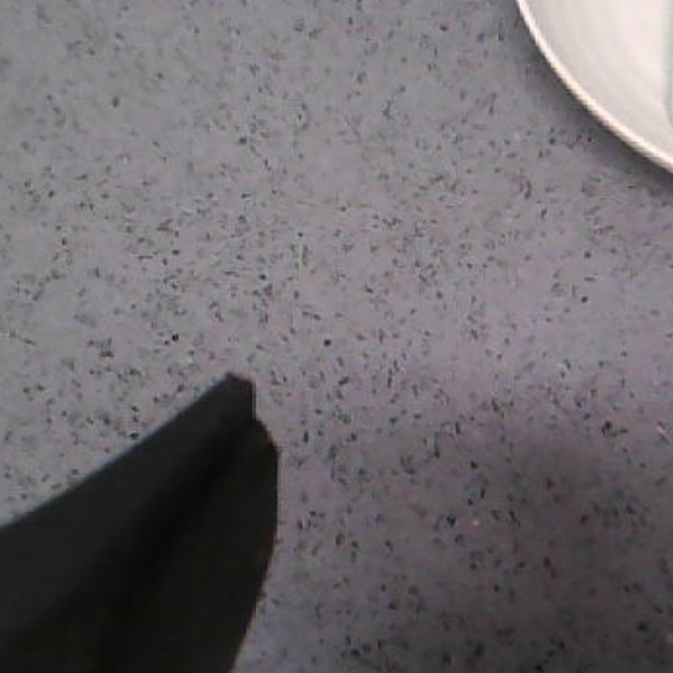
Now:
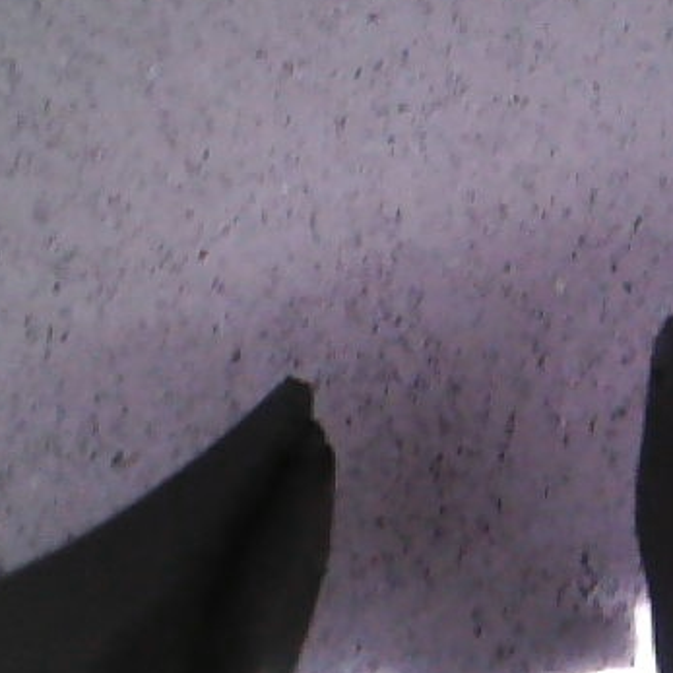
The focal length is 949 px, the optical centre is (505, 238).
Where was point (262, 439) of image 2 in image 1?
on the gripper
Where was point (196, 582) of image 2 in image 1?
on the gripper
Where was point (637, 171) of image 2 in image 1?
out of view
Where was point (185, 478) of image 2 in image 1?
on the gripper
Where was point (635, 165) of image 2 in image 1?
out of view
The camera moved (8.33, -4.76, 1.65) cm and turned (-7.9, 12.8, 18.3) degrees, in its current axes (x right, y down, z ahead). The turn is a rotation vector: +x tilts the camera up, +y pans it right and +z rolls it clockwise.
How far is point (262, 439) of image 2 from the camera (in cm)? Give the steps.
Match in image 1: it moves with the camera, so can't triangulate
Depth by eye ≈ 10.0 cm
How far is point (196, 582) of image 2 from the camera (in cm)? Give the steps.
Match in image 1: it moves with the camera, so can't triangulate
Depth by eye ≈ 7.7 cm
